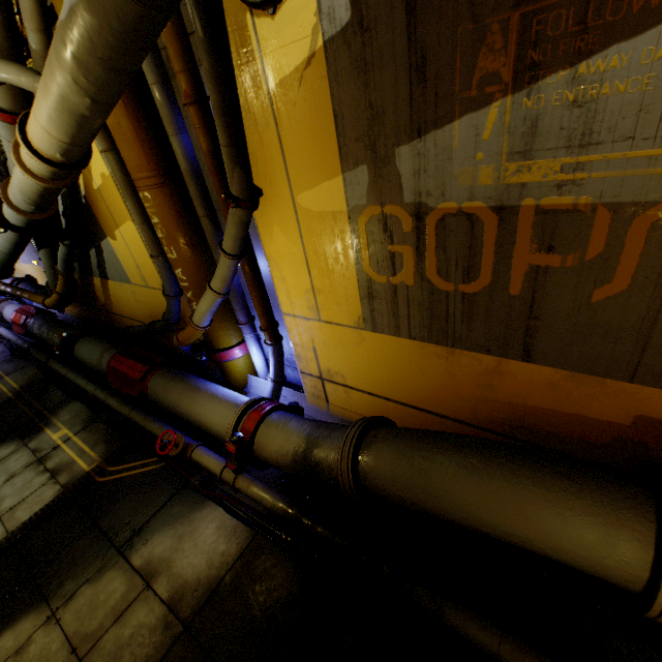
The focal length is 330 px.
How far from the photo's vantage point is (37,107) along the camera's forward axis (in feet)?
9.93

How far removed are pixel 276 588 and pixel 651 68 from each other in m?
5.09

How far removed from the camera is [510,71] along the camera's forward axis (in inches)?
81.1

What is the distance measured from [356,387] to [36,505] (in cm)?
522

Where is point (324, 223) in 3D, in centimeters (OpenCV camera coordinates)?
(-7, -112, 345)

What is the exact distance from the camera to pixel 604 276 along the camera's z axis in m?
2.35

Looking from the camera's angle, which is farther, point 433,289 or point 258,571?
point 258,571

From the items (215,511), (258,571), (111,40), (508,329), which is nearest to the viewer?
(111,40)

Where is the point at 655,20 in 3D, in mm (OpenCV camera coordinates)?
(1633, -1565, 1667)

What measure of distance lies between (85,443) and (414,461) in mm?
6131

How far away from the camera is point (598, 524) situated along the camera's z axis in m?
2.12

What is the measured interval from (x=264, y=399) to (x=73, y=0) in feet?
14.3

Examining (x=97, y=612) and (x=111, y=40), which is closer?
(x=111, y=40)

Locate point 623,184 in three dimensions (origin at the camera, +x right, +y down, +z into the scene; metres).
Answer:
(1.81, -0.91, 2.05)

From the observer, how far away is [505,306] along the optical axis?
9.38ft

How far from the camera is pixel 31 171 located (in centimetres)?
387

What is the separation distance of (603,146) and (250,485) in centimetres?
476

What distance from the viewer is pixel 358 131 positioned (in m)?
2.76

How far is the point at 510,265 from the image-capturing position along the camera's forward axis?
2.66 m

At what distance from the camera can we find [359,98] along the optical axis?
103 inches

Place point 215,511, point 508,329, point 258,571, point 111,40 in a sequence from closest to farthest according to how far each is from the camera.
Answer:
point 111,40 < point 508,329 < point 258,571 < point 215,511

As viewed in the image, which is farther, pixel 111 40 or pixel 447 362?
pixel 447 362

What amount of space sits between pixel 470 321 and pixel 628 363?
46.8 inches
